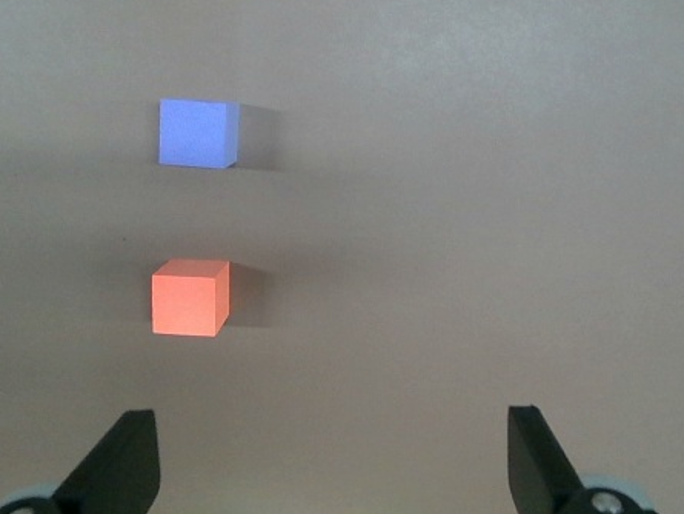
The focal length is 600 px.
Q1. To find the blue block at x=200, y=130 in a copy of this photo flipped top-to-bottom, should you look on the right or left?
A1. Left

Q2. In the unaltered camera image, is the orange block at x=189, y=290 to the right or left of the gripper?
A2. Left

